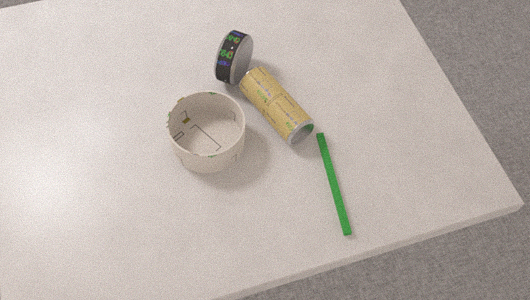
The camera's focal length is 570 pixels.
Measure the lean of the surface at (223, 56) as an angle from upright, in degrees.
48 degrees
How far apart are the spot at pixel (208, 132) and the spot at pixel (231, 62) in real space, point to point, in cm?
11.5 centimeters
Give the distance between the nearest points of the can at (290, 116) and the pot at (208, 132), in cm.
3.2 centimeters
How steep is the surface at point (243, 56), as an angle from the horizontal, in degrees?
90 degrees
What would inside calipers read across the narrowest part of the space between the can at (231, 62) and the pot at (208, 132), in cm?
3.7 centimeters
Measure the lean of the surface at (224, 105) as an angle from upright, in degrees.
2 degrees
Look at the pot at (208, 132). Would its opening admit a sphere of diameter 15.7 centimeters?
no
